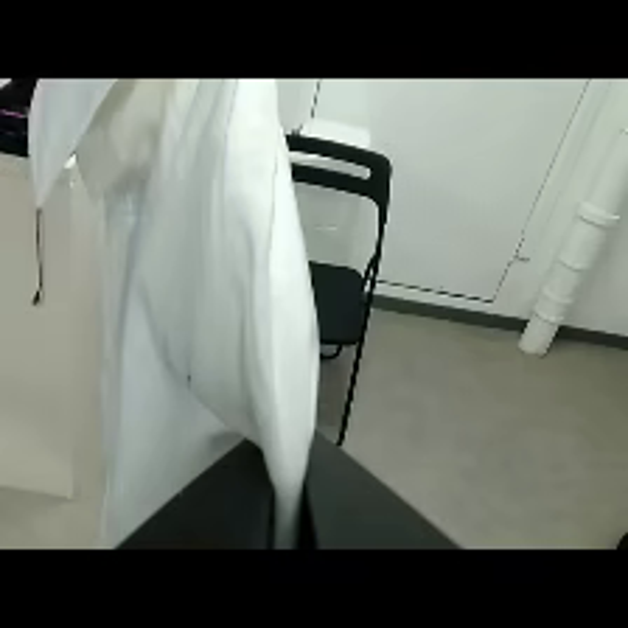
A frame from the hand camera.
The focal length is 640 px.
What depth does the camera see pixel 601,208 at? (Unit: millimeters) 2528 millimeters
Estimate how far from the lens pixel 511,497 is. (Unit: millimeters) 2107 millimeters
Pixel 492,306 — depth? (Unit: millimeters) 2926 millimeters
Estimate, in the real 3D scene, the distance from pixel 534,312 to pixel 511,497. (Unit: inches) 42.3 inches
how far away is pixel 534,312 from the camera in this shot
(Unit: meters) 2.872 meters
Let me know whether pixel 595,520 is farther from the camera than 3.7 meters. Nope
